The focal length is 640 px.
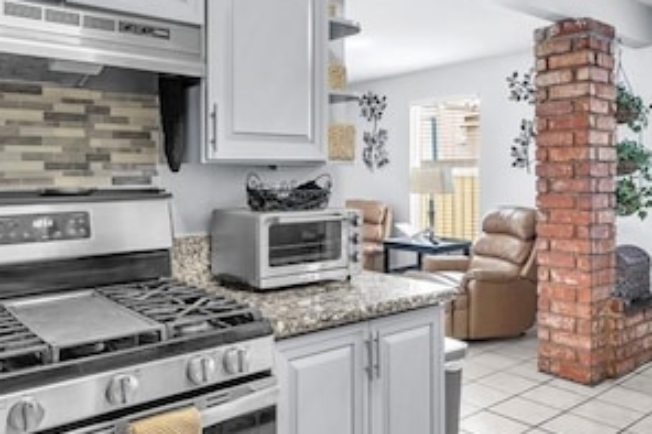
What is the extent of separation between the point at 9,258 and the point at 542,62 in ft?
11.0

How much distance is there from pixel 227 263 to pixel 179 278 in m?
0.17

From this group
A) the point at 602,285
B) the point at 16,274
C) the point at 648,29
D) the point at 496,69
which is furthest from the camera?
the point at 496,69

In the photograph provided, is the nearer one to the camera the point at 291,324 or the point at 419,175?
the point at 291,324

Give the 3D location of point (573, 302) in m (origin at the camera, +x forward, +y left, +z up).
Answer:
(3.90, -1.51, -0.52)

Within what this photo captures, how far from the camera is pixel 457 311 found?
15.8 ft

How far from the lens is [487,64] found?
658 cm

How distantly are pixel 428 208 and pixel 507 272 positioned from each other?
2323mm

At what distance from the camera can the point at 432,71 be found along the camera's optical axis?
715 cm

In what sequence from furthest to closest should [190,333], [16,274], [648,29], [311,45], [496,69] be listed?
[496,69] > [648,29] > [311,45] > [16,274] > [190,333]

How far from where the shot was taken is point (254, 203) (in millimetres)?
2251

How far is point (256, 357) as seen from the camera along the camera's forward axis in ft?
5.31

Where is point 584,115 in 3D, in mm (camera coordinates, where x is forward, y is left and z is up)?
(3800, -1555, 610)

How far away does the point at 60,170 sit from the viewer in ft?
6.55

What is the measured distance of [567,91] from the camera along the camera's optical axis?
389cm

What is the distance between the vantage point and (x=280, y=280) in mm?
2099

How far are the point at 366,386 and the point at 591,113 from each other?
104 inches

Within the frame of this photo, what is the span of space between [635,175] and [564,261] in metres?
1.05

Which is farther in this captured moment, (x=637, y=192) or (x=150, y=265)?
(x=637, y=192)

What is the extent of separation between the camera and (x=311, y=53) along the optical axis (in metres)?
2.21

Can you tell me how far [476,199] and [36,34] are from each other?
5775 mm

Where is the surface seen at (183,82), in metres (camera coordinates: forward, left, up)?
(2.09, 0.46, 0.44)

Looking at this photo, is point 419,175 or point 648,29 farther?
point 419,175
